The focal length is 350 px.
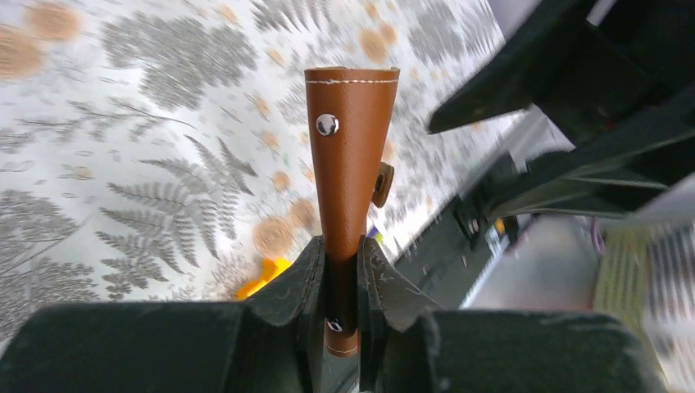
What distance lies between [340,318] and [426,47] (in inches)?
20.05

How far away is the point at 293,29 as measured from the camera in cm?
39.2

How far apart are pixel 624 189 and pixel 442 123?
0.093 metres

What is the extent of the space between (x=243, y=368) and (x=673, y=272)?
2.953 ft

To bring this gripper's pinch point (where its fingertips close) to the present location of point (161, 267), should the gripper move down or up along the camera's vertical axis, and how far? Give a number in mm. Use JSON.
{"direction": "down", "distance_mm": 35}

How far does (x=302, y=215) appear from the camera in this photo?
363mm

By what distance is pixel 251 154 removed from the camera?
0.339 m

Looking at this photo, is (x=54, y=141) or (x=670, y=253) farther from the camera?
(x=670, y=253)

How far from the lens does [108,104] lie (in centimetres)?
27.4

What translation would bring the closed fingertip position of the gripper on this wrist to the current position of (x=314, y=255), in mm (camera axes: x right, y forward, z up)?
(-9, -36, 1)

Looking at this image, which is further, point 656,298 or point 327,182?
point 656,298

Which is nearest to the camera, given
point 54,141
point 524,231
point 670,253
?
point 54,141

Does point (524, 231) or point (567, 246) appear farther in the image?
point (567, 246)

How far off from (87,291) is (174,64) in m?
0.198

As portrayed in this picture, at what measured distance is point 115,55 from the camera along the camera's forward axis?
282 millimetres

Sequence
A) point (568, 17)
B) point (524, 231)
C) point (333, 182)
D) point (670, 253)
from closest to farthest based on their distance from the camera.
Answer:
point (333, 182) → point (568, 17) → point (524, 231) → point (670, 253)

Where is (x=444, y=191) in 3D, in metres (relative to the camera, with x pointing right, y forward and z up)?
(0.137, 0.508, 0.013)

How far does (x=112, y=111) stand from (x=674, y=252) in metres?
0.950

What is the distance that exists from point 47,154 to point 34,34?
3.50 inches

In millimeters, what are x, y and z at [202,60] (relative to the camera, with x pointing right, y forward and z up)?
(-136, 324, 129)

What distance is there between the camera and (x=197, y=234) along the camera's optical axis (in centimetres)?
29.8

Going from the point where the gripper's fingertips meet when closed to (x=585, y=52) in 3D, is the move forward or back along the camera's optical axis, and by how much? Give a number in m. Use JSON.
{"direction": "forward", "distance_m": 0.028}

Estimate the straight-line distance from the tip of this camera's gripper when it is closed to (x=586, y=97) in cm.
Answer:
15.0

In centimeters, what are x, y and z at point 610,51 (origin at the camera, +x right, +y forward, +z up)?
(12.5, 16.7, 7.1)

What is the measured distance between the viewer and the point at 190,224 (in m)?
0.296

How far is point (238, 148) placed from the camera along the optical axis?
0.332 meters

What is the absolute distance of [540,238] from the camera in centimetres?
65.5
